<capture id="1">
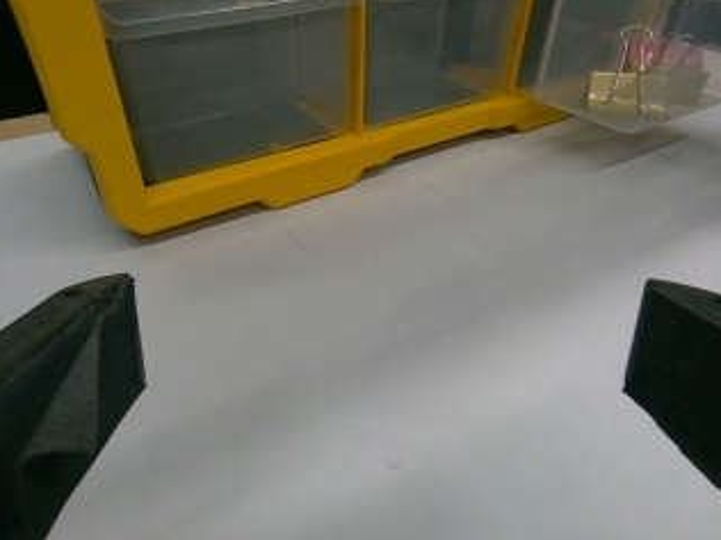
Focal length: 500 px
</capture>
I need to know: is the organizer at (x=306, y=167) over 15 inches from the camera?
no
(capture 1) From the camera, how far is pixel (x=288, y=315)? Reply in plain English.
Roughly 7.9 inches.
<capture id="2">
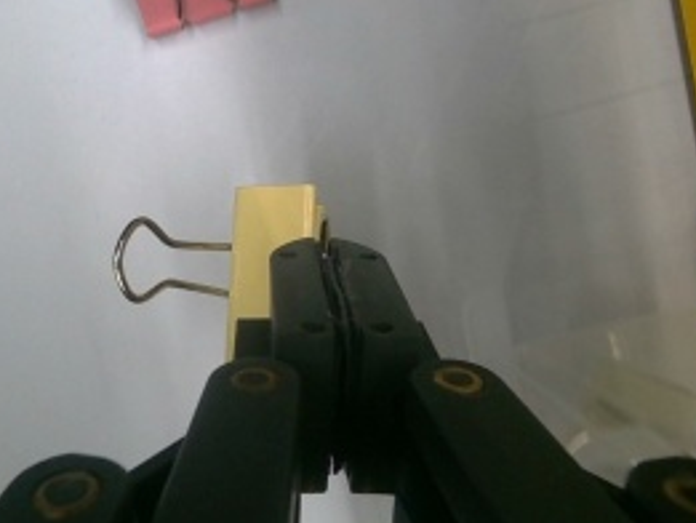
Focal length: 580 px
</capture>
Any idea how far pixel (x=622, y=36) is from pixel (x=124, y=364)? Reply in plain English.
Just about 7.9 inches.
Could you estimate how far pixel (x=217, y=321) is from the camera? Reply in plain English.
Roughly 7.8 inches.
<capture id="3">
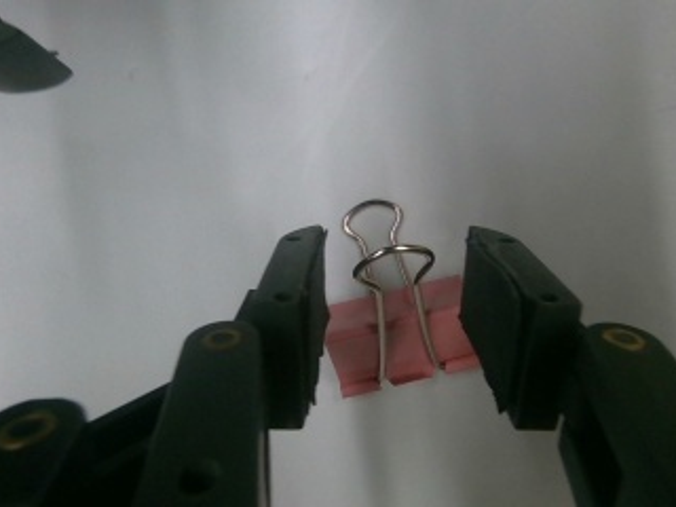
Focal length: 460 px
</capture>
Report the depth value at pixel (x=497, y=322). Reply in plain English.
The camera is 3.2 inches from pixel (x=497, y=322).
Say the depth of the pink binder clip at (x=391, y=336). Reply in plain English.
Looks like 5.3 inches.
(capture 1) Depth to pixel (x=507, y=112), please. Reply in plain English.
13.0 inches or so.
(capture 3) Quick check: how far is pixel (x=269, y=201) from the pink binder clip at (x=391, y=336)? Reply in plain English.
Close to 2.2 inches.
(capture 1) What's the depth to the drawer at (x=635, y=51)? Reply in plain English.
10.5 inches.
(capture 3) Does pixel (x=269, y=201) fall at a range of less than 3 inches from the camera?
no
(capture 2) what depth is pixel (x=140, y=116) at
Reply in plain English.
7.4 inches, roughly.
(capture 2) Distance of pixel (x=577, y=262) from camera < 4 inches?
no
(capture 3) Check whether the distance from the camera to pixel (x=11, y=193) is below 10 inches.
yes
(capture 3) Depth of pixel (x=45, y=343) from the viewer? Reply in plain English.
About 5.8 inches.
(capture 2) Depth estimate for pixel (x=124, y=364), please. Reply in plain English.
I'd say 7.7 inches.
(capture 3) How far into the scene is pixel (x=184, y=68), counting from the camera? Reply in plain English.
The depth is 5.7 inches.
